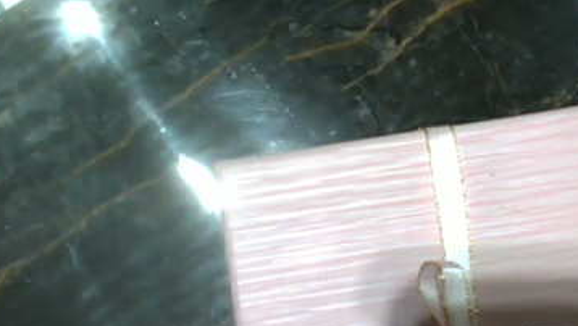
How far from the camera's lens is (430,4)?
31.5cm

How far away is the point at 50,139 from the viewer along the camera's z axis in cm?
31.6

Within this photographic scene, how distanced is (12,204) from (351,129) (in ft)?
0.463

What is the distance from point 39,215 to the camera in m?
0.312

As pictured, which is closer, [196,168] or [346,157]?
[346,157]

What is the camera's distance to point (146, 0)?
0.321 metres

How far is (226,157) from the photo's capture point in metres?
0.312

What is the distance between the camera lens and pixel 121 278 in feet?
1.010

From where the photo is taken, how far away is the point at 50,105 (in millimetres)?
318

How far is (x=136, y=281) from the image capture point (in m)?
0.308

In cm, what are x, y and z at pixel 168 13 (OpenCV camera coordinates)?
(-5.0, -6.3, 32.0)

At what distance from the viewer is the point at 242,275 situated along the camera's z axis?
9.13 inches

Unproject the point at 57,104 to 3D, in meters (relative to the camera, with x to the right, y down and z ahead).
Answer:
(-0.095, -0.024, 0.317)

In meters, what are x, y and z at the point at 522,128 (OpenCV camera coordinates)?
(0.076, -0.011, 0.232)

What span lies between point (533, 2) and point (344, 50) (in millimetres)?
86

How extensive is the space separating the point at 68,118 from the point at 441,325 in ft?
0.589

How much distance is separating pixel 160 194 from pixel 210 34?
71mm

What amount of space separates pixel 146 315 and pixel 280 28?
0.433ft

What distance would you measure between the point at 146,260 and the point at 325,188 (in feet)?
0.353

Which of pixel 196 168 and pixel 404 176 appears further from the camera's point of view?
pixel 196 168
